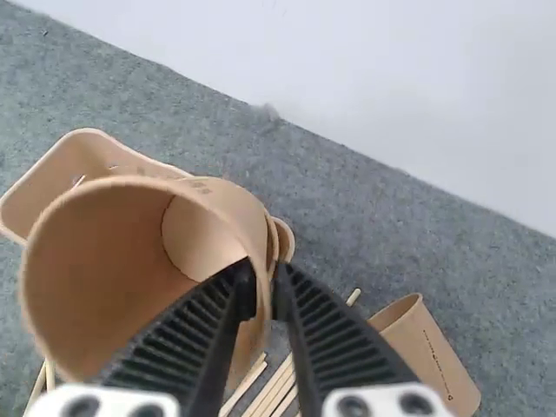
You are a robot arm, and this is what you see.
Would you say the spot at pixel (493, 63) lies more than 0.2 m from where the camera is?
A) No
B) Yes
B)
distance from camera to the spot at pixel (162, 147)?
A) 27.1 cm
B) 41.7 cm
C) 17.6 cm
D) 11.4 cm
B)
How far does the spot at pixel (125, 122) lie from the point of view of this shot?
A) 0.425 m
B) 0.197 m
A)
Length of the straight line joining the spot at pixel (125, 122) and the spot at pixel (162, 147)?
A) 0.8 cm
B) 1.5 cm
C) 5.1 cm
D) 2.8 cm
C)
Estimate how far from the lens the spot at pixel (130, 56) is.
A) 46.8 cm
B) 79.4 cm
A)
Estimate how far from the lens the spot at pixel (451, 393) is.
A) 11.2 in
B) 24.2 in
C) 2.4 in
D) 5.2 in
A)
